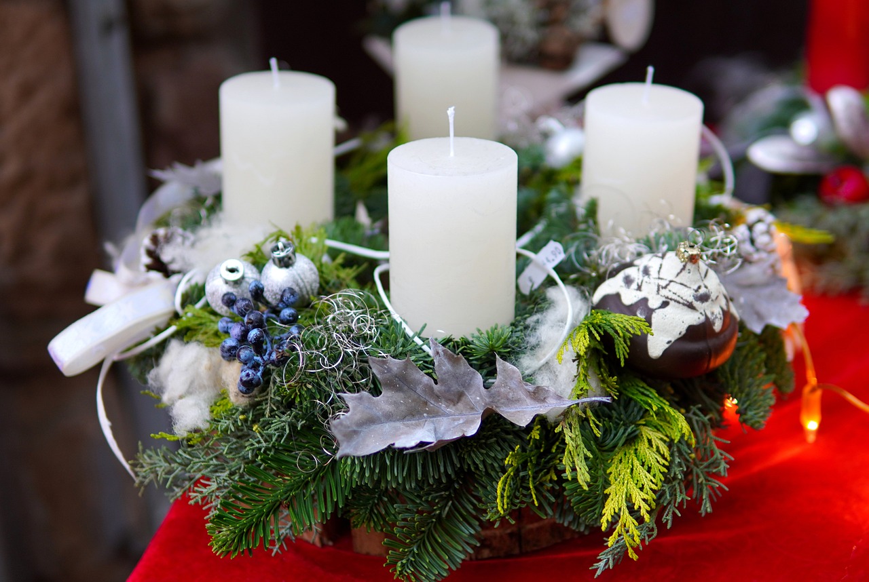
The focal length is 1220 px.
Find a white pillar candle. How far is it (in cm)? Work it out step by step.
Position in the image: (453, 235)
Endpoints: (447, 139), (456, 335)
Size in the image = √((456 − 447)² + (335 − 139)²) = 196 px
Actual size ≈ 9.0 cm
Distance from the camera = focal length × actual size ÷ size in the image = 1220 × 9.0 ÷ 196 = 56.0 cm
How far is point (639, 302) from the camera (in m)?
0.552
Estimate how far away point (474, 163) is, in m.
0.551
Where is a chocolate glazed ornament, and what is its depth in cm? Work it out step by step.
Position in the image: (673, 313)
Endpoints: (629, 264), (719, 365)
Size in the image = √((719 − 629)² + (365 − 264)²) = 135 px
Actual size ≈ 6.1 cm
Distance from the camera = focal length × actual size ÷ size in the image = 1220 × 6.1 ÷ 135 = 55.1 cm
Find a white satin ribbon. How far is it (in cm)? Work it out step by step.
Position in the image: (113, 327)
Endpoints: (54, 361), (176, 285)
Size in the image = √((176 − 54)² + (361 − 285)²) = 144 px
Actual size ≈ 7.0 cm
Distance from the camera = focal length × actual size ÷ size in the image = 1220 × 7.0 ÷ 144 = 59.3 cm
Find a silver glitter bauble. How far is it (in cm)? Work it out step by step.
Position in the image: (289, 274)
Endpoints: (271, 248), (311, 296)
Size in the image = √((311 − 271)² + (296 − 248)²) = 62 px
Actual size ≈ 2.9 cm
Distance from the camera = focal length × actual size ÷ size in the image = 1220 × 2.9 ÷ 62 = 57.1 cm
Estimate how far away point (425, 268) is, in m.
0.558
